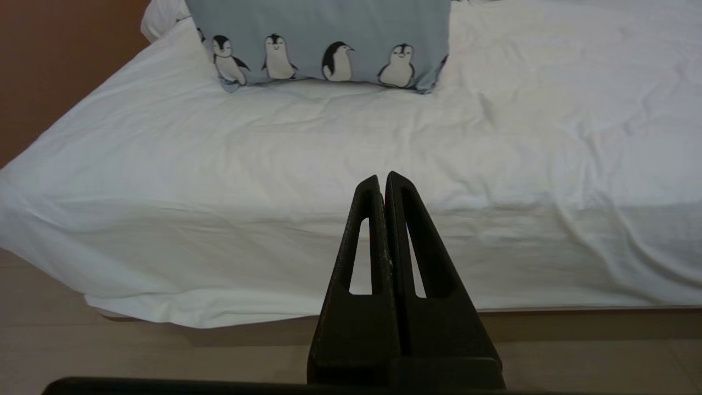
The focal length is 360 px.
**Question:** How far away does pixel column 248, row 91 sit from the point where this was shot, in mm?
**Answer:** 751 millimetres or so.

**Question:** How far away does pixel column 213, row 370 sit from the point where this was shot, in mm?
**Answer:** 890 millimetres or so.

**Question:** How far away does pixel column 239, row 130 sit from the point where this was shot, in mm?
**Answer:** 634 millimetres or so.

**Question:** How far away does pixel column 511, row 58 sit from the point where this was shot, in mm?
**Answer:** 850 millimetres or so.

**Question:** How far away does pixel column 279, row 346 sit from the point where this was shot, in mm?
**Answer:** 914 millimetres or so.

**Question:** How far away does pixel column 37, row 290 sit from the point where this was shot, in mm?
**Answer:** 1082 millimetres or so.

